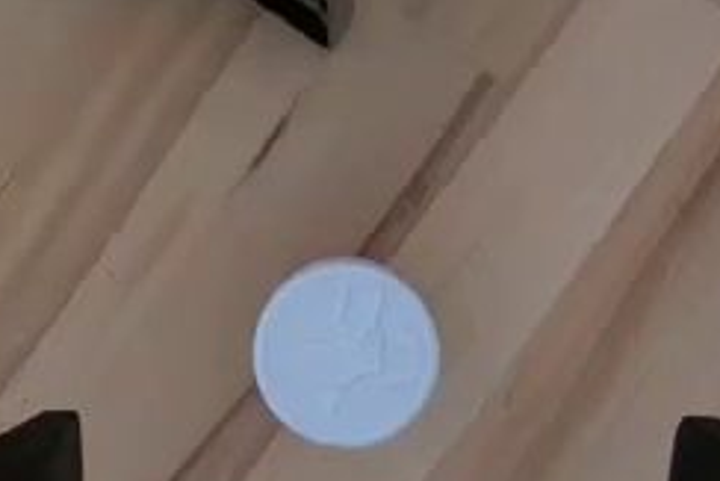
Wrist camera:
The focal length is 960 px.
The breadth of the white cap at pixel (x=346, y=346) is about 37mm.
